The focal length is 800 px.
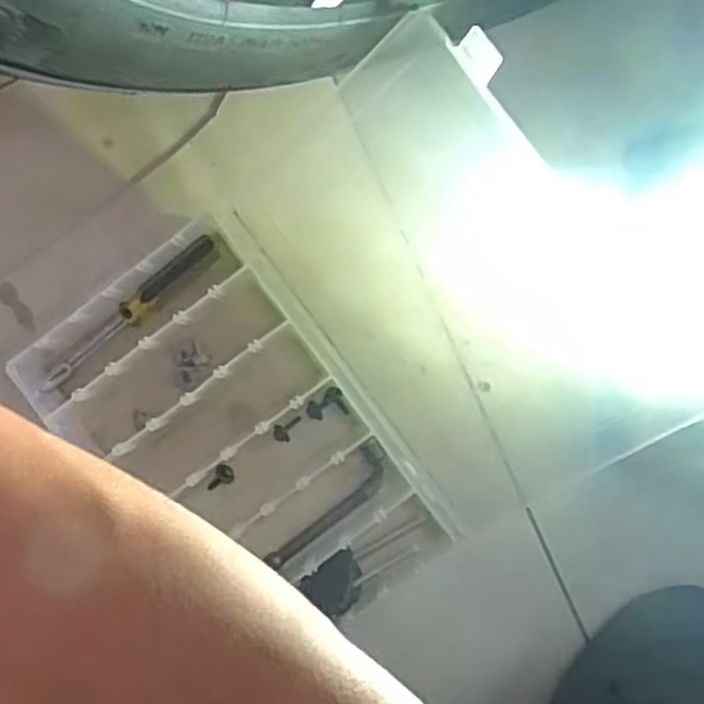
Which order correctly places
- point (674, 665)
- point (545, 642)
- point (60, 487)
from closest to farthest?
point (60, 487) < point (674, 665) < point (545, 642)

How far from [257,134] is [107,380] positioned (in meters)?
0.194

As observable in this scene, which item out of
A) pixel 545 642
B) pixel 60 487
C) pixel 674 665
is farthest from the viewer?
pixel 545 642

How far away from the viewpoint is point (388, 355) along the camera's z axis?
20.40 inches

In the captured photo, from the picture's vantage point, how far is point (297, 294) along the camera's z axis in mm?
526

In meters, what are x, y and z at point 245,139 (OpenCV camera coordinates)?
(-0.073, -0.144, 0.541)

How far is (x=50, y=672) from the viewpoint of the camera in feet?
0.698

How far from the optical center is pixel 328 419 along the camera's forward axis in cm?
54.5

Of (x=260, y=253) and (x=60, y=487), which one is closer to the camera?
(x=60, y=487)

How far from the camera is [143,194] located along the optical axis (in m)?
0.554

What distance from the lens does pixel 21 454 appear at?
0.223 m

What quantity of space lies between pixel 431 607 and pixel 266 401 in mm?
177

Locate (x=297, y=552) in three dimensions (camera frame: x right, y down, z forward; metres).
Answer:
(-0.037, 0.135, 0.532)

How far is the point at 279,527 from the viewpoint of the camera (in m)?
0.538

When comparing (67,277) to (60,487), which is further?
(67,277)

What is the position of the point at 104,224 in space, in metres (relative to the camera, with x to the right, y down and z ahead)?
(-0.176, -0.090, 0.557)

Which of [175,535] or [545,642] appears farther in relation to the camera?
[545,642]

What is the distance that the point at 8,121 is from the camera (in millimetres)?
560

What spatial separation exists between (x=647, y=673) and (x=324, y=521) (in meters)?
0.216

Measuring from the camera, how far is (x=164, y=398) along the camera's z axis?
0.556 meters

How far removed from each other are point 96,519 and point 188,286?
0.346 m

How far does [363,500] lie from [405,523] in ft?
0.112

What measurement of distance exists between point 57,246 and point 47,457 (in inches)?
14.53
